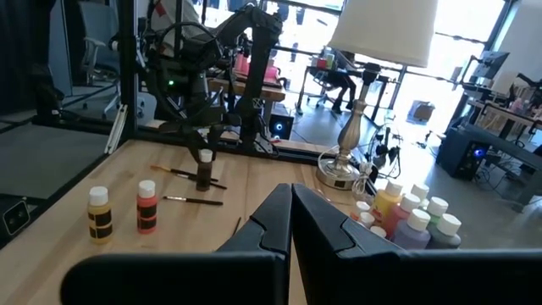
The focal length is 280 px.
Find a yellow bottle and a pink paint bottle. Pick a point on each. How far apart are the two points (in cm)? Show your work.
Yellow bottle: pixel (388, 197), depth ≈ 50.1 cm
Pink paint bottle: pixel (400, 212), depth ≈ 46.1 cm
Difference in the image plane ≈ 1.8 cm
Depth difference = 50.1 - 46.1 = 4.0 cm
Straight-line distance = sqrt(difference in the image plane^2 + depth difference^2) = sqrt(1.8^2 + 4.0^2) = 4.4 cm
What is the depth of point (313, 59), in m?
4.090
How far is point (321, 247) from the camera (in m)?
0.067
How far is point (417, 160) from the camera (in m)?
3.541
